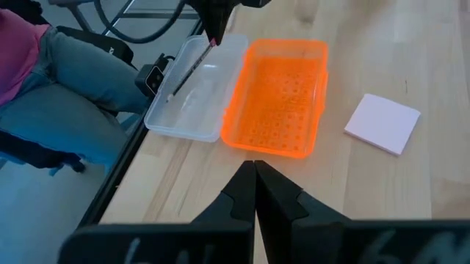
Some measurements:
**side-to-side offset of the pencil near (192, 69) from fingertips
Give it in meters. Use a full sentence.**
The horizontal offset in the image from the tool tip to the pencil near (192, 69) is 0.094 m to the left.

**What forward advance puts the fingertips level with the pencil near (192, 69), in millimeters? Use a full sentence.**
Along the gripper's pointing direction, the pencil near (192, 69) lies ahead of the fingertips by 393 mm.

